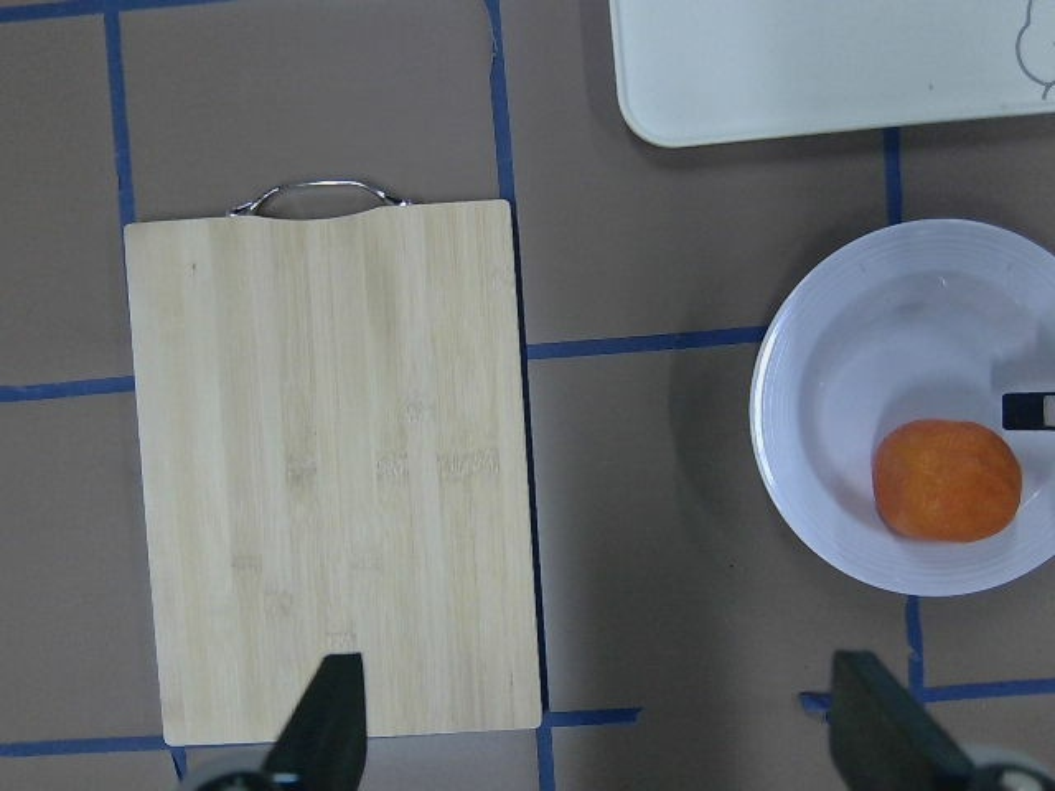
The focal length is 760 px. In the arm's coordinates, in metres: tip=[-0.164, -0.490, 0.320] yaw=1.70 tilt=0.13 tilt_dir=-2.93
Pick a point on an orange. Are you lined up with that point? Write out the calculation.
Orange: pixel (947, 477)
Where the gripper would land: (562, 495)
Gap right in the picture ≈ 0.208 m
Gap up in the picture ≈ 0.014 m
Picture right, in the arm's axes = (cos(yaw), sin(yaw)) = (cos(1.70), sin(1.70)) = (-0.129, 0.992)
Picture up, in the arm's axes = (-sin(yaw), cos(yaw)) = (-0.992, -0.129)
Move = gap right × picture right + gap up × picture up = 0.208 × (-0.129, 0.992) + 0.014 × (-0.992, -0.129) = (-0.041, 0.205) m
Target = tip + move = (-0.164, -0.490) + (-0.041, 0.205) = (-0.205, -0.285) m
Distance to move = √((-0.041)² + 0.205²) = 0.209 m
Lined up (within 0.02 m)? 0.209 ≥ 0.02, so no
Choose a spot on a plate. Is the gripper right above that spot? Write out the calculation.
Plate: pixel (925, 320)
Where the gripper would land: (562, 495)
Gap right in the picture ≈ 0.224 m
Gap up in the picture ≈ 0.105 m
Picture right, in the arm's axes = (cos(yaw), sin(yaw)) = (cos(1.70), sin(1.70)) = (-0.129, 0.992)
Picture up, in the arm's axes = (-sin(yaw), cos(yaw)) = (-0.992, -0.129)
Move = gap right × picture right + gap up × picture up = 0.224 × (-0.129, 0.992) + 0.105 × (-0.992, -0.129) = (-0.133, 0.209) m
Target = tip + move = (-0.164, -0.490) + (-0.133, 0.209) = (-0.297, -0.281) m
Distance to move = √((-0.133)² + 0.209²) = 0.248 m
Lined up (within 0.02 m)? 0.248 ≥ 0.02, so no
